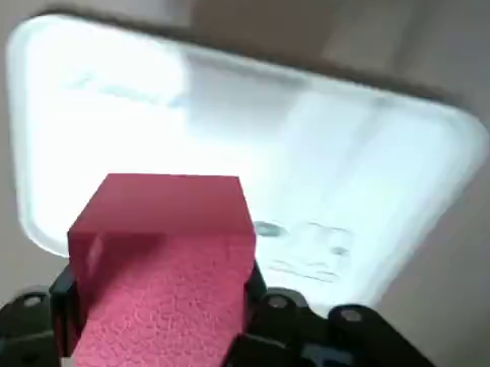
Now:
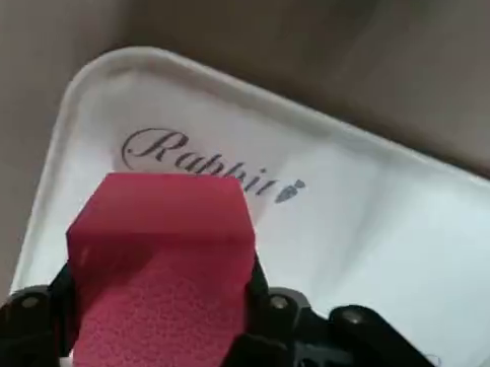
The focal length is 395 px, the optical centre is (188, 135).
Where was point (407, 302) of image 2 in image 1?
[307, 187]
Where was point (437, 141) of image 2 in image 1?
[278, 50]
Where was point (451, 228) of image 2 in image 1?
[318, 120]
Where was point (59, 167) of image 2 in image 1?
[30, 102]
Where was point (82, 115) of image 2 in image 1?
[34, 64]
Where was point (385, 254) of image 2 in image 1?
[273, 147]
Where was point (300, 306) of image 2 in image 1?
on the gripper
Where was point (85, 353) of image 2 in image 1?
moved
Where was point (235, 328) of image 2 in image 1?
moved
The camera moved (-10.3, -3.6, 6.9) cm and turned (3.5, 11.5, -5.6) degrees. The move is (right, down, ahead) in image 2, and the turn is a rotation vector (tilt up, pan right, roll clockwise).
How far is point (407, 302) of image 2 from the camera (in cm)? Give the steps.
Match in image 1: (307, 187)
Lens distortion: small
Corrected for the turn = (307, 187) rotated by (-3.5, -11.5, 5.6) degrees = (219, 217)
Shift in x = 219 − 407 = -188 px
Pixels from centre = 219 − 188 = 31 px
Depth = (focal length × move right − pixels from centre × move ahead) ÷ shift = (395 × (-10.3) − 31 × 6.9) ÷ (-188) = (-4068.5 − 213.9) ÷ (-188) = -4282.4 ÷ (-188) = 22.8 cm
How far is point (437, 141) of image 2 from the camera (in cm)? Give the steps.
Match in image 1: (278, 50)
Lens distortion: small
Corrected for the turn = (278, 50) rotated by (-3.5, -11.5, 5.6) degrees = (203, 82)
Shift in x = 203 − 437 = -234 px
Pixels from centre = 203 − 188 = 15 px
Depth = (focal length × move right − pixels from centre × move ahead) ÷ shift = (395 × (-10.3) − 15 × 6.9) ÷ (-234) = (-4068.5 − 103.5) ÷ (-234) = -4172 ÷ (-234) = 17.8 cm
